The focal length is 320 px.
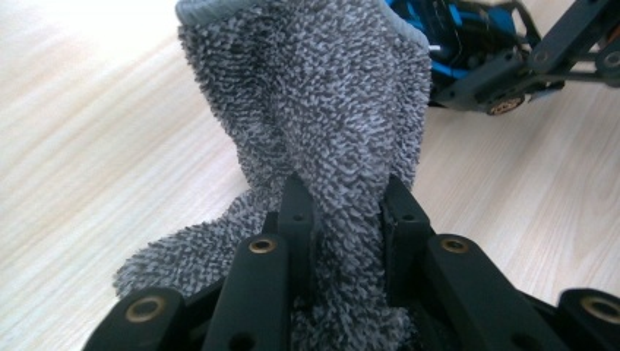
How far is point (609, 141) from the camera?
24.4cm

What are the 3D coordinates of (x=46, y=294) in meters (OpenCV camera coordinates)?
(-0.133, 0.060, 0.159)

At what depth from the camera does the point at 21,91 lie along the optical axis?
188mm

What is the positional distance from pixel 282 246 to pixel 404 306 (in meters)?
0.035

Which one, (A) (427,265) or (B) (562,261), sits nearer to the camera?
(A) (427,265)

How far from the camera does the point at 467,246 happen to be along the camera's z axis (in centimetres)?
7.1

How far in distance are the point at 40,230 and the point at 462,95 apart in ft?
0.749

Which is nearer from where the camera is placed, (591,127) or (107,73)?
(107,73)

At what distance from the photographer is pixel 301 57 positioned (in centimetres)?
8.9

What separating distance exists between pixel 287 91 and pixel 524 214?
0.651ft

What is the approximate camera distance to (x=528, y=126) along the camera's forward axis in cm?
23.6

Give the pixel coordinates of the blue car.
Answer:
[458,44]

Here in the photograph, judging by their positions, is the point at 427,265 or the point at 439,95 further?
the point at 439,95

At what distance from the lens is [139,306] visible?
2.25 inches

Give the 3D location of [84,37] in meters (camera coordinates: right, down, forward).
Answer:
(-0.148, -0.091, 0.206)

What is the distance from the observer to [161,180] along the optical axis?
18.5cm

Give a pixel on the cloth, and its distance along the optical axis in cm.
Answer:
(322, 138), 8.7 cm

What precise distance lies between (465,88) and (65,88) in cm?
22.9

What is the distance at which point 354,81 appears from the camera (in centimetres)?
8.7
